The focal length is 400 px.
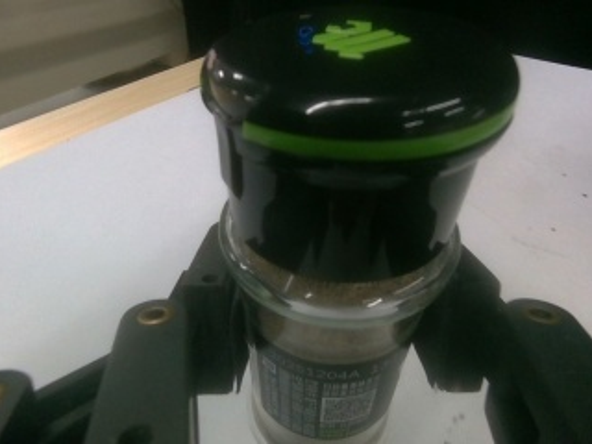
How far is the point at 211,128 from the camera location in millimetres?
303

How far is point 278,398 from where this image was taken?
8.1 centimetres

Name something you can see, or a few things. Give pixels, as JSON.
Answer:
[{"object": "small glass spice jar", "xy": [350, 250]}]

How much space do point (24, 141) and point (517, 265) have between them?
0.369 meters

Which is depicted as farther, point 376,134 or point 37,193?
point 37,193

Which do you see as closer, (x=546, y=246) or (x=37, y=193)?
(x=546, y=246)

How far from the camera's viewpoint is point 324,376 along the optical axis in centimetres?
7.0

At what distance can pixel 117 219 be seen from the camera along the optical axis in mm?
224

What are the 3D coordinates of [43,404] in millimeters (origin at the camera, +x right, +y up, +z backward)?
(-38, -28, -59)

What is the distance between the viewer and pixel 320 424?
0.265 feet

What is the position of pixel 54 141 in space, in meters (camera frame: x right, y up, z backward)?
(-0.201, 0.067, -0.327)

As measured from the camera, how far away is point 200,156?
274 mm

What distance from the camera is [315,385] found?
7.2cm

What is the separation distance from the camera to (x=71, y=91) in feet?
4.358

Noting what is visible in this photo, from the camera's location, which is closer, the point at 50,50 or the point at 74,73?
the point at 50,50

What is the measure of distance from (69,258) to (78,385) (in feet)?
0.525

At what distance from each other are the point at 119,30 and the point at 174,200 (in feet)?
4.578
